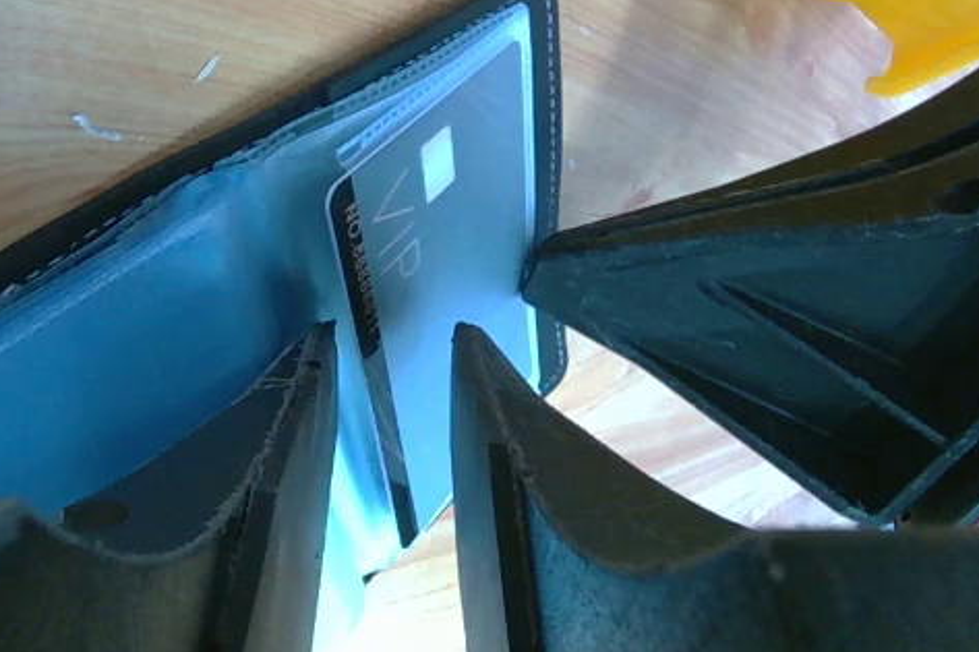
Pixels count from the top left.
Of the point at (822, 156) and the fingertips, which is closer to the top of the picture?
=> The point at (822, 156).
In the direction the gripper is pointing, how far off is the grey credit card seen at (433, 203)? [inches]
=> 0.8 inches.
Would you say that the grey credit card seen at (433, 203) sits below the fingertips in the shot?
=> No.
